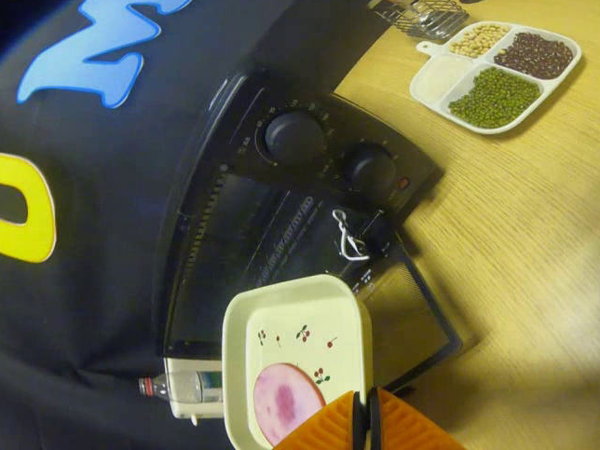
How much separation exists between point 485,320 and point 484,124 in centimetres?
17.7

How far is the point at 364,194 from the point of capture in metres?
0.22

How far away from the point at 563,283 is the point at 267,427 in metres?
0.23

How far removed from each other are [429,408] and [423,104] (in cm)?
34.0

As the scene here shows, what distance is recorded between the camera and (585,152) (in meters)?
0.13

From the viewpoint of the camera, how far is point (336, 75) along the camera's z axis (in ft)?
1.52

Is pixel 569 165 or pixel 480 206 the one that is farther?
pixel 480 206

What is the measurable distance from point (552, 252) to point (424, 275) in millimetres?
112

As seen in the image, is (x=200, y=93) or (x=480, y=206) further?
(x=200, y=93)

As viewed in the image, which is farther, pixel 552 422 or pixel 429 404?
pixel 429 404

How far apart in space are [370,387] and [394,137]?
18.5 centimetres

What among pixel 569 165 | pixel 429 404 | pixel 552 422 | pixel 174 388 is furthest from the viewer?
pixel 174 388

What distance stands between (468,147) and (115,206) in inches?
24.62

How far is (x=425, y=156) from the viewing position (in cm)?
22.0

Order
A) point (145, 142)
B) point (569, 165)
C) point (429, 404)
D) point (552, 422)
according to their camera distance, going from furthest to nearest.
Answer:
1. point (145, 142)
2. point (429, 404)
3. point (569, 165)
4. point (552, 422)

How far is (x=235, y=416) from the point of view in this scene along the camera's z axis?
0.18 meters

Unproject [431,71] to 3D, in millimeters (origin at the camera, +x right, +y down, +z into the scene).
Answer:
(126, -195, 260)

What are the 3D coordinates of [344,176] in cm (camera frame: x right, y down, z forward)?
(3.1, -4.0, 21.3)

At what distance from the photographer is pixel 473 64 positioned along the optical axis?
0.21m

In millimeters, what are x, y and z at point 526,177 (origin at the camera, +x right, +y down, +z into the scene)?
(159, -47, 169)

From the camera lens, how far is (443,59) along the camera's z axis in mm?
250

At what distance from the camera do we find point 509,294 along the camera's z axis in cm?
16.2

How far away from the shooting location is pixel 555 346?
120 millimetres
